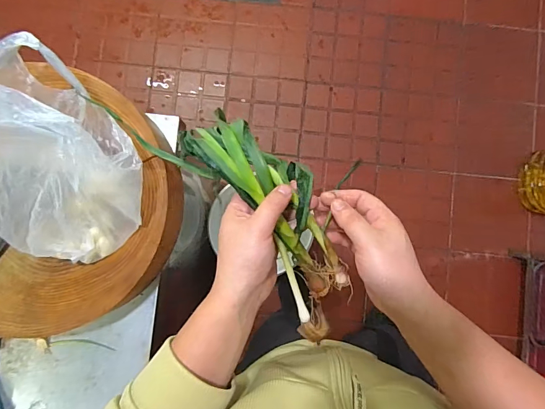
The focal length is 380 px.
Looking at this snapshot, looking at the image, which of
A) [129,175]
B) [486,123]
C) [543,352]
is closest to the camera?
[129,175]

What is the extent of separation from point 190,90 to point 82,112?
104.3 centimetres

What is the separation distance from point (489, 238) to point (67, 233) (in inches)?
58.68

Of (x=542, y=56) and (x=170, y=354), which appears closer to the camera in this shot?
(x=170, y=354)

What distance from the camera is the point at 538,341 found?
1321 mm

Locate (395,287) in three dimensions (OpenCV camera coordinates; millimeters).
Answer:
(112, 76, 341)

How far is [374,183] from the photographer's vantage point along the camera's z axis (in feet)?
4.82

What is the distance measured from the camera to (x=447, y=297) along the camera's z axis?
1462 mm

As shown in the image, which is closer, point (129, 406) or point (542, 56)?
point (129, 406)

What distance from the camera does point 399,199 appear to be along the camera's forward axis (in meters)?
1.46

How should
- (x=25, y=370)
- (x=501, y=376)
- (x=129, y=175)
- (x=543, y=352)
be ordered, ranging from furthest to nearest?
(x=543, y=352), (x=25, y=370), (x=129, y=175), (x=501, y=376)

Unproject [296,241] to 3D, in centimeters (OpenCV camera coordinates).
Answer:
(2.6, 4.0, 40.6)

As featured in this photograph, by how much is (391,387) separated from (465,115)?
1.40 metres

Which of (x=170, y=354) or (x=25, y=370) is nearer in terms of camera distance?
(x=170, y=354)

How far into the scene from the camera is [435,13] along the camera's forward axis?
4.984 feet

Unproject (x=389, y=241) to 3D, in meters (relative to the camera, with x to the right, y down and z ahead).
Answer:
(0.108, 0.034, 0.344)

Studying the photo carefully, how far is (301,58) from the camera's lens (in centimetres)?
149.0

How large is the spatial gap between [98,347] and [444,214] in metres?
1.28

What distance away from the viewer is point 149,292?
62.6 cm

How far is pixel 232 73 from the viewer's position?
4.874ft

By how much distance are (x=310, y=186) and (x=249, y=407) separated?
21.7cm

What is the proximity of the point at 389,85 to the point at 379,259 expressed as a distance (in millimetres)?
1290

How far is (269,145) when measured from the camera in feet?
4.87
